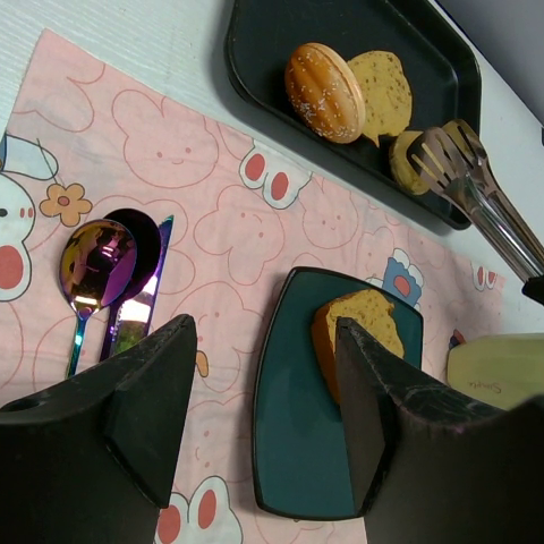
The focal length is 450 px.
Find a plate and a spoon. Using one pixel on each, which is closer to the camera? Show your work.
Plate: pixel (300, 452), depth ≈ 32.1 cm
Spoon: pixel (99, 254), depth ≈ 24.3 cm
Comparison: 24.3 < 32.1
Closer to the camera: spoon
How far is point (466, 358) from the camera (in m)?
0.463
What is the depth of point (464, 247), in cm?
52.9
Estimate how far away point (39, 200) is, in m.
0.245
